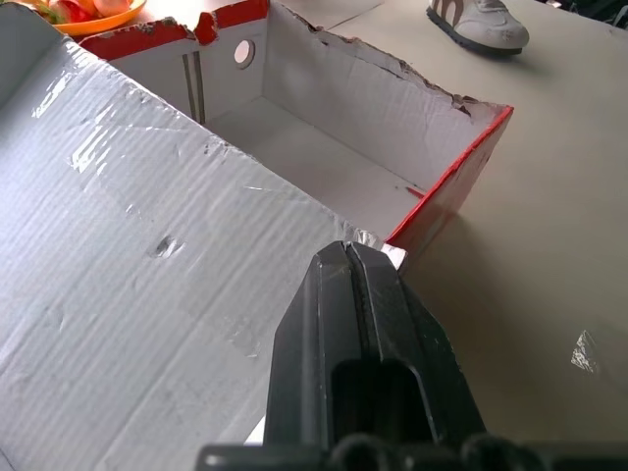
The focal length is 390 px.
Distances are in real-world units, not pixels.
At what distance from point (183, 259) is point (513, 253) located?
20.3cm

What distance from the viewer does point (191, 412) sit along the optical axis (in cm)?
10.7

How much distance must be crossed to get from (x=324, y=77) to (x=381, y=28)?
0.741ft

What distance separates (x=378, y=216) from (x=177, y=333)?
0.16 m

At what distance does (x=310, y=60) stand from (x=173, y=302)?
20.7 cm

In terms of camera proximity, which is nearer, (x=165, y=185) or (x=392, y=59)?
(x=165, y=185)

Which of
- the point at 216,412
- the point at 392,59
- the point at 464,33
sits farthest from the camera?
the point at 464,33

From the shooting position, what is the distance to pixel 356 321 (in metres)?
0.06

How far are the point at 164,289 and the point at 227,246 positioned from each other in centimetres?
2.3

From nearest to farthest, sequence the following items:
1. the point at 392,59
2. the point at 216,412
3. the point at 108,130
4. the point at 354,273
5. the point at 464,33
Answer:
the point at 354,273
the point at 216,412
the point at 108,130
the point at 392,59
the point at 464,33

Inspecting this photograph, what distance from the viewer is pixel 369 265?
7.8cm

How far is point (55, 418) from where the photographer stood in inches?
4.47

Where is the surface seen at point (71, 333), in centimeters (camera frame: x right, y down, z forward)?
(-7.6, 3.0, 12.0)

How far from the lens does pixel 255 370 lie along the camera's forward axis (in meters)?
0.11

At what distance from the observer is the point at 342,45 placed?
24.5cm

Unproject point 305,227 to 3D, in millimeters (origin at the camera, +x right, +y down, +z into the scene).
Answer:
(-2, -3, 116)

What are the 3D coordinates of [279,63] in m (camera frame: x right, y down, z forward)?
(-0.025, -0.124, 0.276)

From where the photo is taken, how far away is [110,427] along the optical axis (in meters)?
0.11

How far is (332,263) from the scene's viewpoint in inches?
3.10

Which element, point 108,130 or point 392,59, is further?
point 392,59

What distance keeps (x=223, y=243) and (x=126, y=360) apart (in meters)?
0.04

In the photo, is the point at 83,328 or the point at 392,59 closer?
the point at 83,328

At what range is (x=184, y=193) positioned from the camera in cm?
12.7
